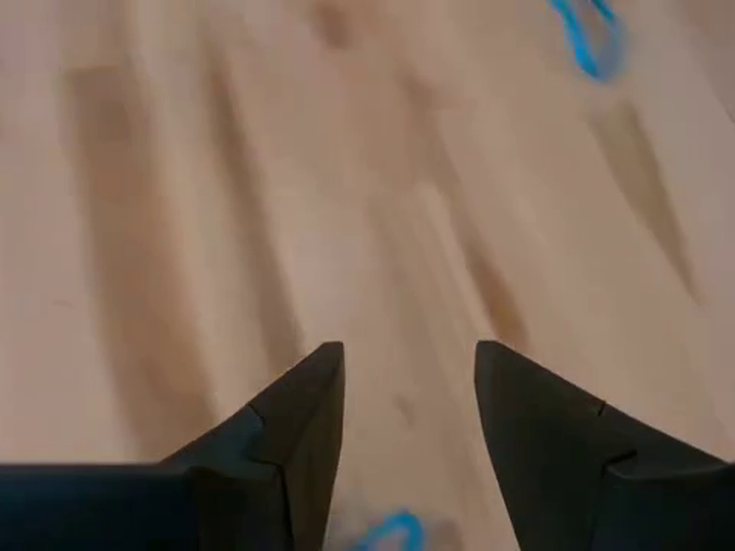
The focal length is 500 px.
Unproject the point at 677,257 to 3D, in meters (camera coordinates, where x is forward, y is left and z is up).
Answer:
(0.251, -0.159, 0.009)

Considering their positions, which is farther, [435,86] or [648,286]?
[435,86]

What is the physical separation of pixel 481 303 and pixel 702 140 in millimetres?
161

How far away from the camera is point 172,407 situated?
219mm

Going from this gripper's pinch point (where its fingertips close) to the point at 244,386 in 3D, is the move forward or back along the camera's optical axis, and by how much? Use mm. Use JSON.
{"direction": "forward", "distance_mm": 114}

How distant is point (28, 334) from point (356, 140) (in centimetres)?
18.2

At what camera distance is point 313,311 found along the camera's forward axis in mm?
235

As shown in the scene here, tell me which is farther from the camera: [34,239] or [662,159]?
[662,159]

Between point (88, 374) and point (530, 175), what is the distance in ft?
0.77

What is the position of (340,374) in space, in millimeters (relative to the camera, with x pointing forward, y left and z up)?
(94, 5, -19)

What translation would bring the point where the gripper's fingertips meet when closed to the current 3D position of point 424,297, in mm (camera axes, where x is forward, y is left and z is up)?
(130, -17, 9)

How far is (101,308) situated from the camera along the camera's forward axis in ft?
0.76

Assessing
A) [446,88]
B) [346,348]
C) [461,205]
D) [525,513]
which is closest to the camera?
[525,513]

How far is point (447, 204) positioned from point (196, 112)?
14.1 cm

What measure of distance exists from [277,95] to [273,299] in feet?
0.37

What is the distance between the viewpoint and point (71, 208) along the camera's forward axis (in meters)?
0.24

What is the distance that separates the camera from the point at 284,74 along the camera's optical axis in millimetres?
272

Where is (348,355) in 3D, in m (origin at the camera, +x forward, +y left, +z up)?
(0.229, 0.009, -0.037)

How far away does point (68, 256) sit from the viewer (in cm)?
23.7

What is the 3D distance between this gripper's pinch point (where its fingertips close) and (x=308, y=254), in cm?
14.2

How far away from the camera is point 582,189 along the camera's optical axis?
0.854 ft

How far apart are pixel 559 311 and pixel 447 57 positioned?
6.07 inches

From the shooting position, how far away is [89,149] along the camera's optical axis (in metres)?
0.25

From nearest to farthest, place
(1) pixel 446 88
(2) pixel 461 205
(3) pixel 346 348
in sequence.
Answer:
1. (3) pixel 346 348
2. (2) pixel 461 205
3. (1) pixel 446 88

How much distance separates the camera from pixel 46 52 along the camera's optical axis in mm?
269

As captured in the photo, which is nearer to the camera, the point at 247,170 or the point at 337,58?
the point at 247,170

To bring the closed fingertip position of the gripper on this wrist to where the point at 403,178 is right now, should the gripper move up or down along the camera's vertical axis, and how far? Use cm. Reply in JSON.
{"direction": "up", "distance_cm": 7.0}
